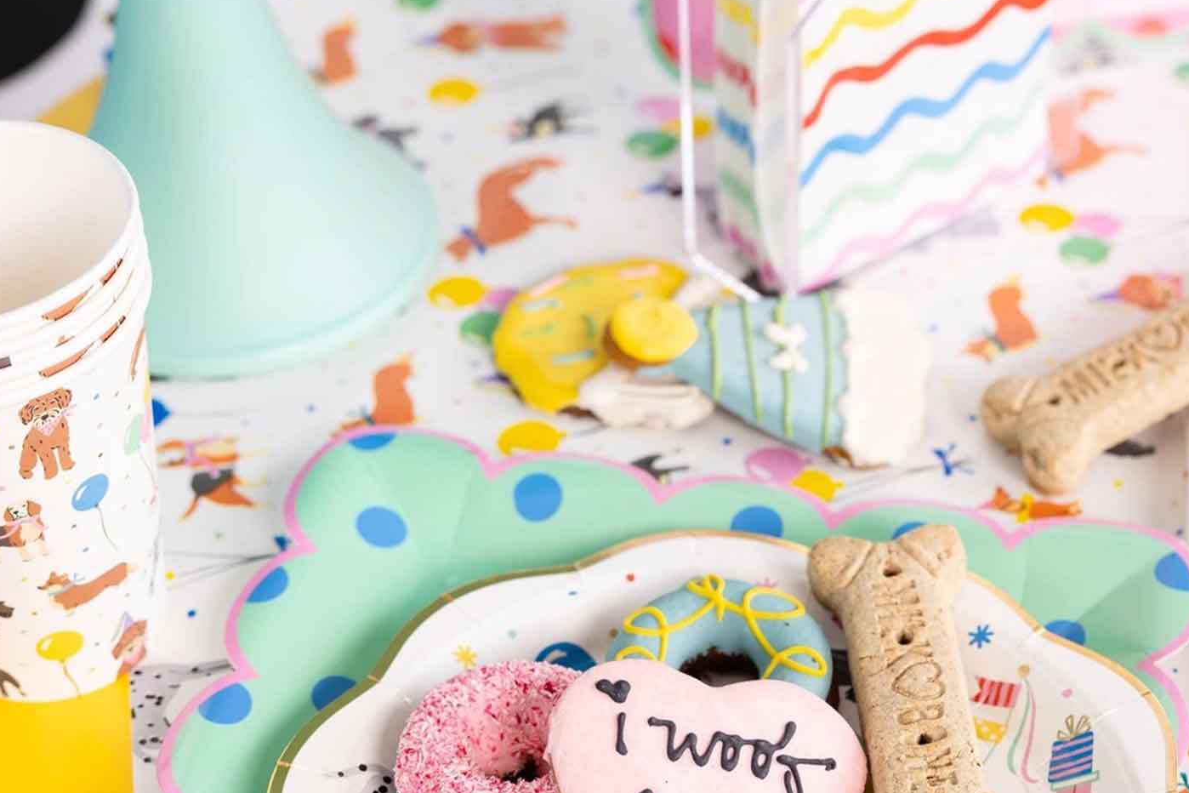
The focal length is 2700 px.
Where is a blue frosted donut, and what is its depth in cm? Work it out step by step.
Location: (732, 630)
Edge pixels: (626, 615), (830, 648)
Size in the image = √((830 - 626)² + (648 - 615)²) = 207 px
Real size ≈ 5.0 cm
Distance = focal length · real size / size in the image = 2700 · 5.0 / 207 = 65.2 cm
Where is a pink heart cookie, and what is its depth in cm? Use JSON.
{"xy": [704, 792], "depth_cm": 61.4}
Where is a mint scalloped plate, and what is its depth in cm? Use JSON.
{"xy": [309, 643], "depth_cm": 68.0}
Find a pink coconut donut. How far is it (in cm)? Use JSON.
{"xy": [492, 773], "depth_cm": 64.0}
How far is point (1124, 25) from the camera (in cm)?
86.7
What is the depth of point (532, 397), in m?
0.759
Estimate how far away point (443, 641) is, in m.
0.667
